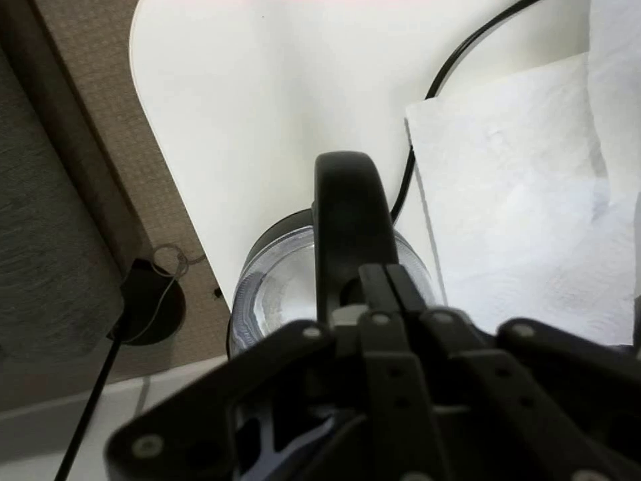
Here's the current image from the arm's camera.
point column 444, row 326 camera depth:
12.6 cm.
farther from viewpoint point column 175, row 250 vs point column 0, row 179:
Point column 175, row 250.
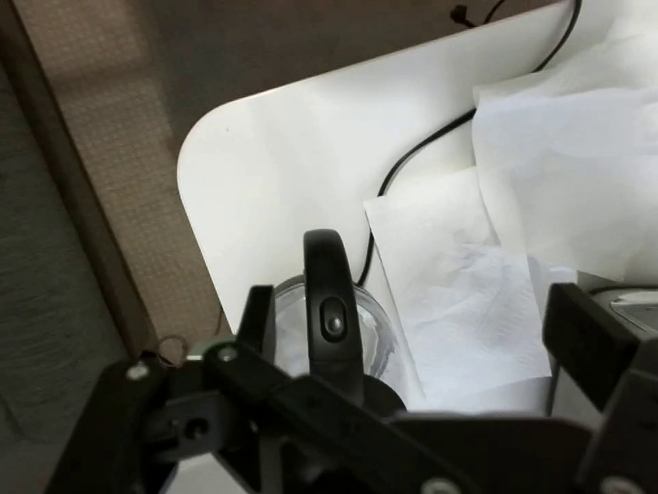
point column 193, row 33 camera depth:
113.6 cm.
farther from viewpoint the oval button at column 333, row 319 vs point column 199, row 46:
Point column 199, row 46.
